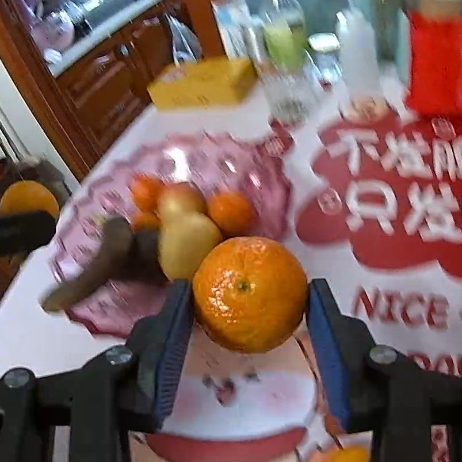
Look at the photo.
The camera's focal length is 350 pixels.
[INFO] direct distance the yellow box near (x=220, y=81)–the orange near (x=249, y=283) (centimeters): 52.5
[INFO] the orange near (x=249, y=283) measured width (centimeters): 3.6
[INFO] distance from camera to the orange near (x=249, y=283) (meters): 0.103
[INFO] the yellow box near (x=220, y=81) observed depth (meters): 0.577
